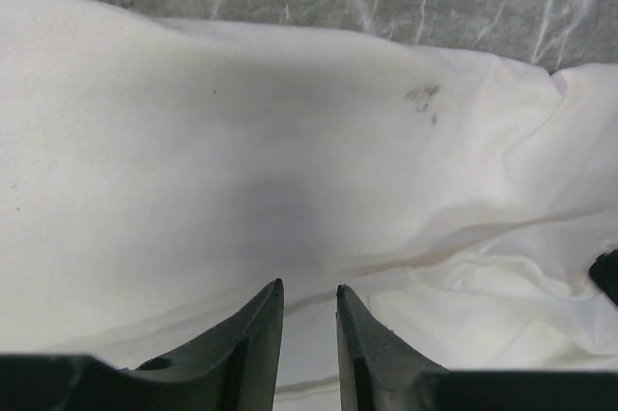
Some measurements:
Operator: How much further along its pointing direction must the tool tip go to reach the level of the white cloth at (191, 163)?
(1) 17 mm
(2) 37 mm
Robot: (2) 37 mm
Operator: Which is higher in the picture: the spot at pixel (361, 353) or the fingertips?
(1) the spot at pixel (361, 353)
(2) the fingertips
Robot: (2) the fingertips
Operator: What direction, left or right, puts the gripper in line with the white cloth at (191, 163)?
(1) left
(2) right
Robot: (1) left
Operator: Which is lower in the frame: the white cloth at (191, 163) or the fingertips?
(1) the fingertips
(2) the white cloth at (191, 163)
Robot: (1) the fingertips
